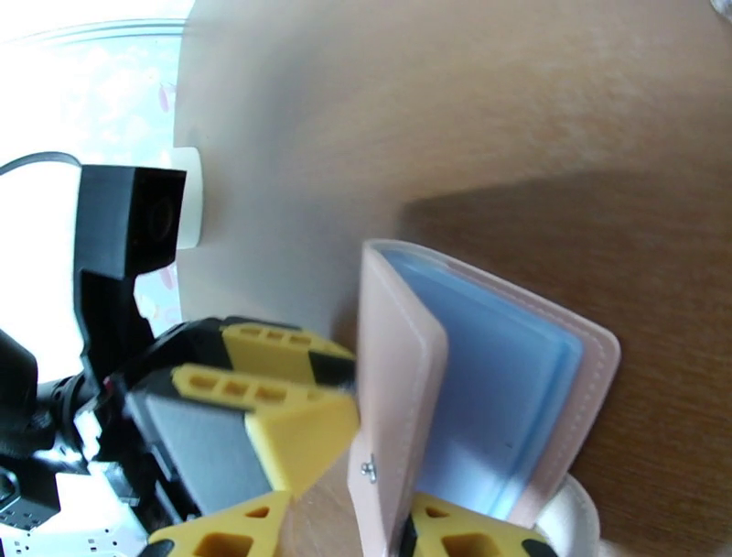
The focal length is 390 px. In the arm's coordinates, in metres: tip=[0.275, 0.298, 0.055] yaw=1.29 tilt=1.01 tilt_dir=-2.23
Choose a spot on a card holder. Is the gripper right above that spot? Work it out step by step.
Card holder: at (484, 379)
Where the gripper would land: (453, 457)
Error right in the image ~ 0.010 m
Error up in the image ~ 0.028 m
Image right, in the arm's axes = (cos(yaw), sin(yaw)) = (cos(1.29), sin(1.29)) = (0.277, 0.961)
Image up, in the arm's axes = (-sin(yaw), cos(yaw)) = (-0.961, 0.277)
Move = error right * image right + error up * image up = 0.010 * (0.277, 0.961) + 0.028 * (-0.961, 0.277) = (-0.024, 0.017) m
Target = tip + move = (0.275, 0.298) + (-0.024, 0.017) = (0.251, 0.315) m
Distance to move = sqrt((-0.024)**2 + 0.017**2) = 0.029 m
Lined up (within 0.02 m)? 0.029 >= 0.02, so no
